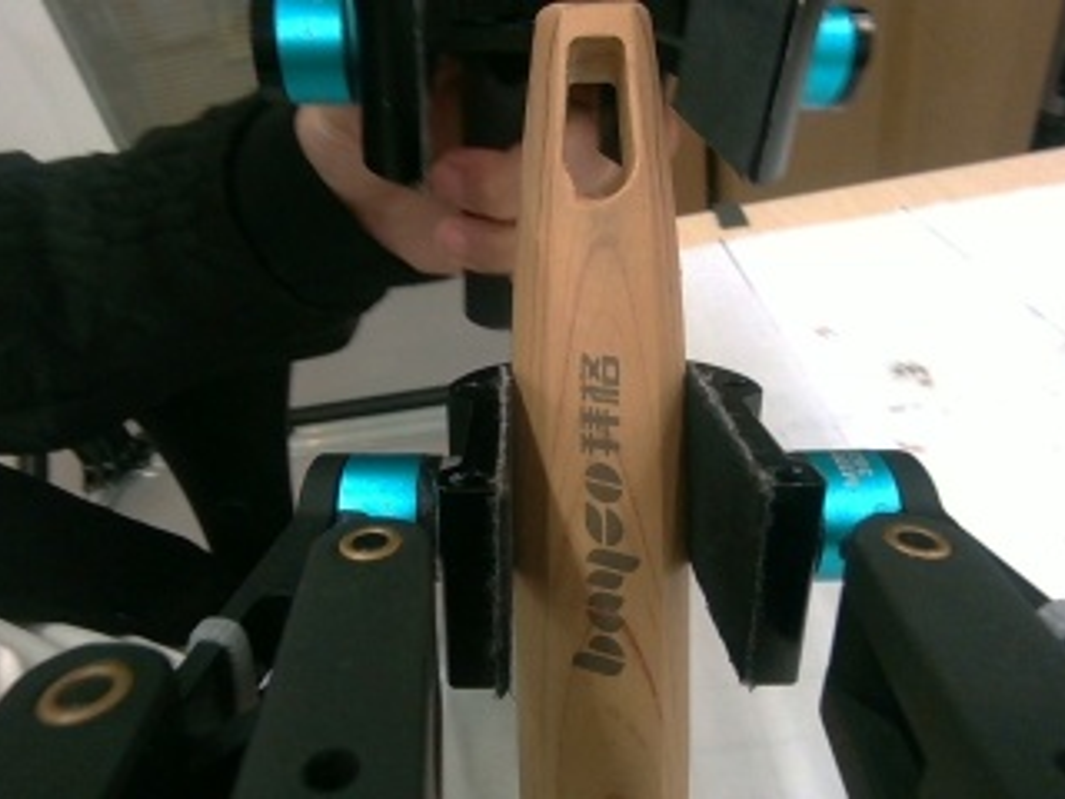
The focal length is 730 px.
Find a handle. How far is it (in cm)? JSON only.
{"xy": [597, 314], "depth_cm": 8.6}
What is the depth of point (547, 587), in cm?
8.9
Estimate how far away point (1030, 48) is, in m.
1.656
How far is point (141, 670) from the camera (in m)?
0.053
